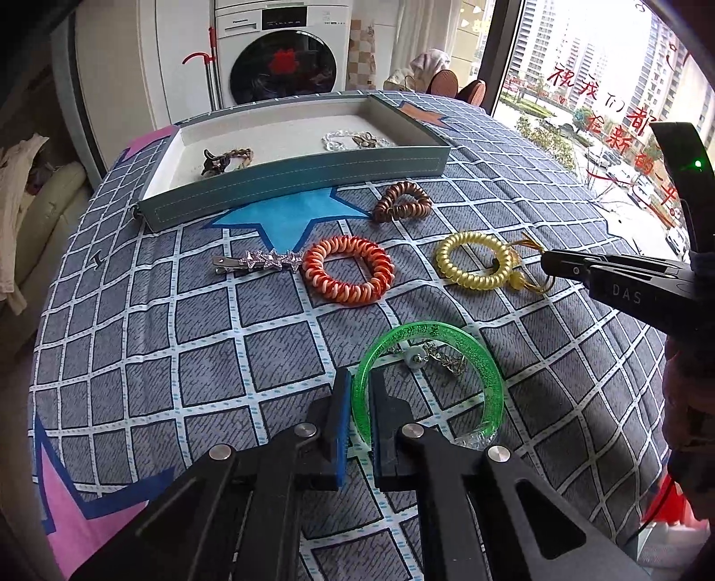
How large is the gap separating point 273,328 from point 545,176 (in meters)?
0.427

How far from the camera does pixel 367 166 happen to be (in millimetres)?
222

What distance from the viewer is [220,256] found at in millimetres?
174

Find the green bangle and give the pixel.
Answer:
(474,353)

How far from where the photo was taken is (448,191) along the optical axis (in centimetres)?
24.3

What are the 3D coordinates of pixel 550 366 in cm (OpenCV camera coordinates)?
(12.5, 4.0, 14.7)

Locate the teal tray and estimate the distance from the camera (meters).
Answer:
(291,188), 0.213 meters

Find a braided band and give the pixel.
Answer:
[245, 153]

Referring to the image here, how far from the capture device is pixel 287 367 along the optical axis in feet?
0.450

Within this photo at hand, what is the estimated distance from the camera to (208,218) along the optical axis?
0.197m

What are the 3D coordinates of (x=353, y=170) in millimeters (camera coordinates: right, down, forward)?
(-6, -118, 220)

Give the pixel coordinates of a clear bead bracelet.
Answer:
[353, 141]

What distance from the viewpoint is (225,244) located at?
0.591 ft

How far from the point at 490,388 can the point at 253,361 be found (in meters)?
0.125

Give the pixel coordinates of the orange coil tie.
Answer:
(349,271)

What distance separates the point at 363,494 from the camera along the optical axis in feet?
0.346

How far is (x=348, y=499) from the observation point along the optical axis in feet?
0.339

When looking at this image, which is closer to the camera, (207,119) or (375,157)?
(375,157)

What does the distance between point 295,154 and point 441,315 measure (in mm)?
223

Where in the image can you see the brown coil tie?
(402, 204)

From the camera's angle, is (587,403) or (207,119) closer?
(587,403)

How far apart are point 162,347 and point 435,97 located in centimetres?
67.7

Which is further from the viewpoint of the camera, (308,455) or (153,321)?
(153,321)
